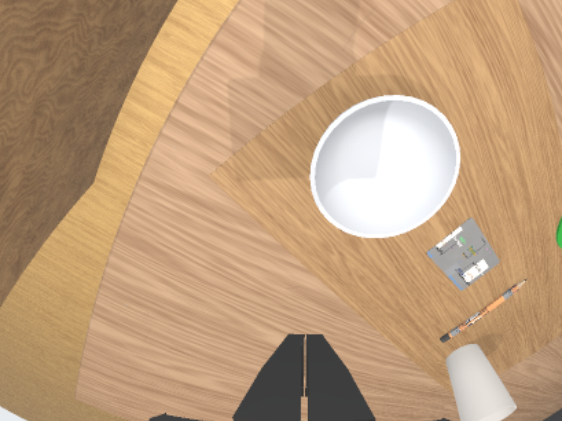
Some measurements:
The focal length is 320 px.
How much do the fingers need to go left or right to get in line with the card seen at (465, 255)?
Something like 154 mm to the right.
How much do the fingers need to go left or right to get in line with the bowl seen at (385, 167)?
Something like 56 mm to the right.
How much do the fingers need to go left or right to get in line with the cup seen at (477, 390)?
Something like 214 mm to the right.
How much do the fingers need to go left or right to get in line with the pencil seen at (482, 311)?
Something like 212 mm to the right.
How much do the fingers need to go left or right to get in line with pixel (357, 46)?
Something like 32 mm to the right.
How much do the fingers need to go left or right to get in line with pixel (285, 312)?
Something like 23 mm to the left.
